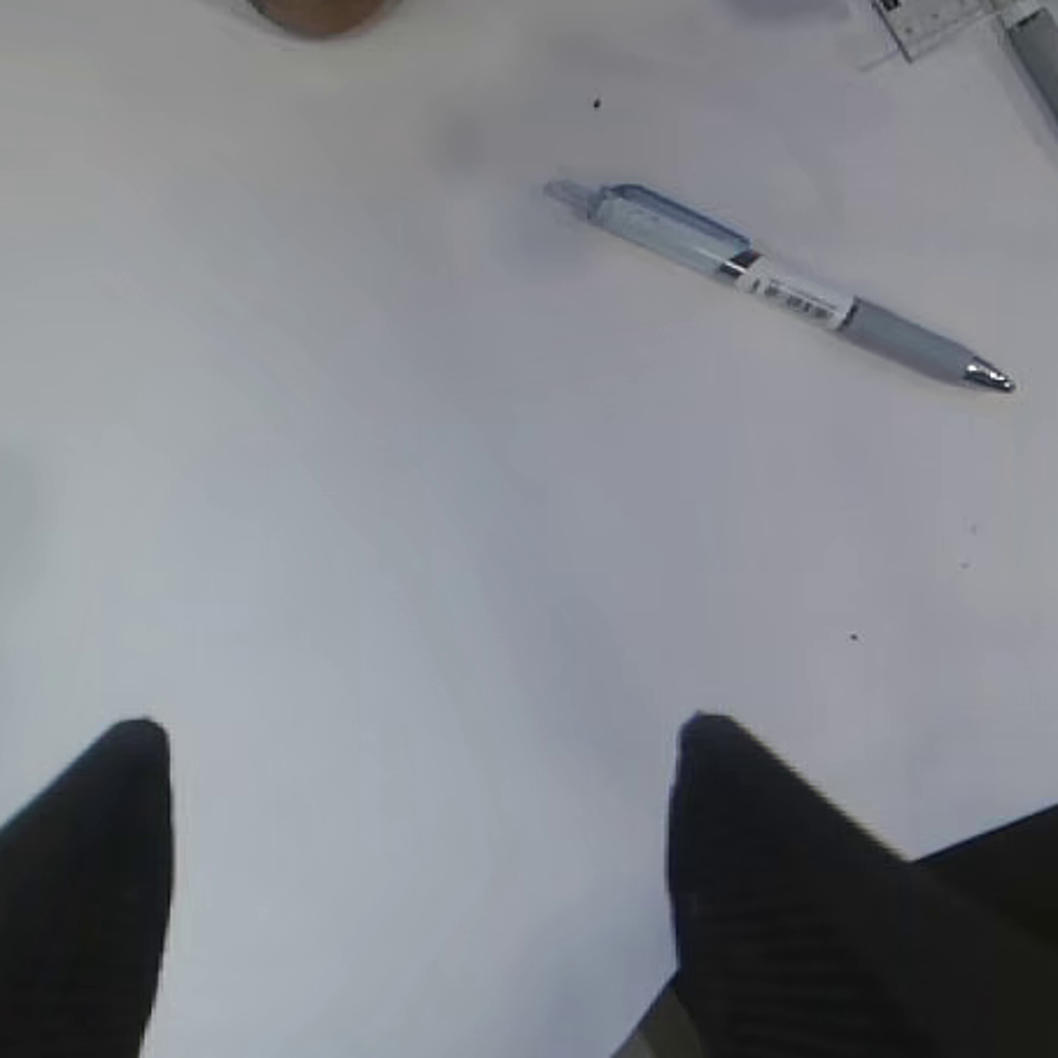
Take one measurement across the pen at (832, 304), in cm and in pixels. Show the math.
Physical size ~ 14.8 cm
Opposite edges: (566, 182), (1015, 389)
Apparent size = sqrt((1015 - 566)**2 + (389 - 182)**2) = 494 px
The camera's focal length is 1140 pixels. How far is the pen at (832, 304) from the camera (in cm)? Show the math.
Depth = focal length * physical size / apparent size = 1140 * 14.8 / 494 = 34.2 cm
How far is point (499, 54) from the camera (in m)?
0.355
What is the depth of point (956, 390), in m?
0.352
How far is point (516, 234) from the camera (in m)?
0.353
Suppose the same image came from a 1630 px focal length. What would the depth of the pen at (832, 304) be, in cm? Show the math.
Depth = focal length * physical size / apparent size = 1630 * 14.8 / 494 = 48.8 cm
